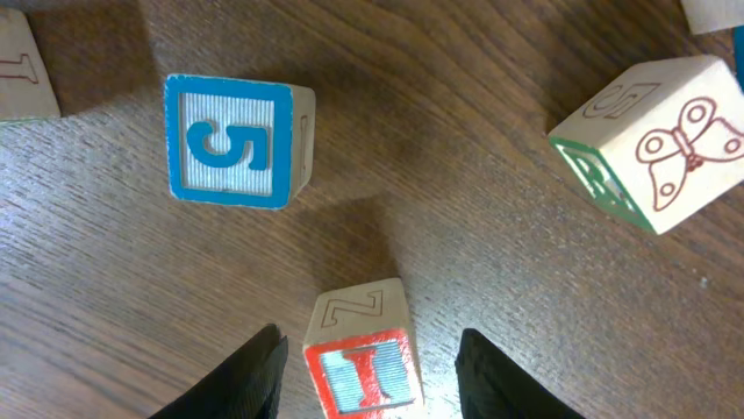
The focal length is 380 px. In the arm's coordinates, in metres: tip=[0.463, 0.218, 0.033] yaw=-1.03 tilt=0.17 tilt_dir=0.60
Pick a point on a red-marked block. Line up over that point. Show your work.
Red-marked block: at (363, 373)
Where the gripper would land: (368, 323)
Offset right in the image ≈ -0.001 m
Offset up in the image ≈ -0.013 m
Image right, in the arm's axes = (cos(yaw), sin(yaw)) = (cos(-1.03), sin(-1.03)) = (0.515, -0.857)
Image up, in the arm's axes = (-sin(yaw), cos(yaw)) = (0.857, 0.515)
Move = offset right × image right + offset up × image up = -0.001 × (0.515, -0.857) + (-0.013) × (0.857, 0.515) = (-0.012, -0.006) m
New position = tip + move = (0.463, 0.218) + (-0.012, -0.006) = (0.451, 0.212) m
Length of the move = √((-0.012)² + (-0.006)²) = 0.013 m
Lined up already (within 0.02 m)? 0.013 < 0.02, so yes
